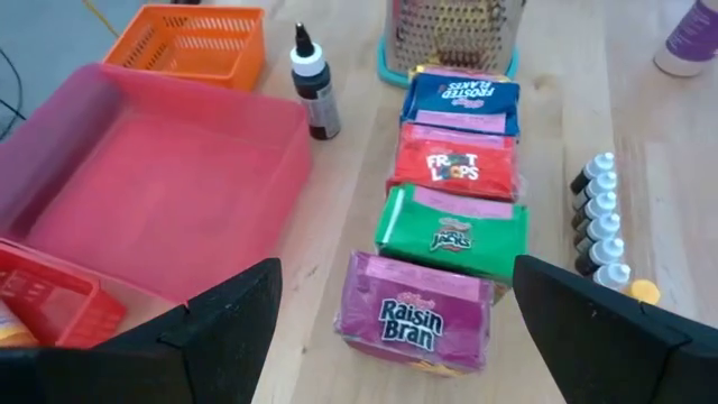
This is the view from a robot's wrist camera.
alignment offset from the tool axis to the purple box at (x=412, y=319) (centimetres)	1.3 right, 5.1 down
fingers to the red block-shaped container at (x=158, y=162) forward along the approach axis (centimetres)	27.3
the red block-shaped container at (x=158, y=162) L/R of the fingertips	left
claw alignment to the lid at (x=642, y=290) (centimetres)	16.1 right, 6.9 down
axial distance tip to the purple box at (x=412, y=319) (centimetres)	4.3
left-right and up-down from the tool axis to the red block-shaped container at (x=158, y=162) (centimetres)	22.4 left, 3.1 down
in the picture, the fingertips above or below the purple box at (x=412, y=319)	above
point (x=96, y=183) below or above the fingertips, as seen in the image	above
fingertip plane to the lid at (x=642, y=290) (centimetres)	9.4
